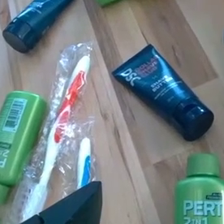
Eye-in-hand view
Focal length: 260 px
The estimated depth of the dark tube seen at (162,91) from the camera is 0.20 meters.
The dark tube seen at (162,91) is roughly 0.03 meters across.
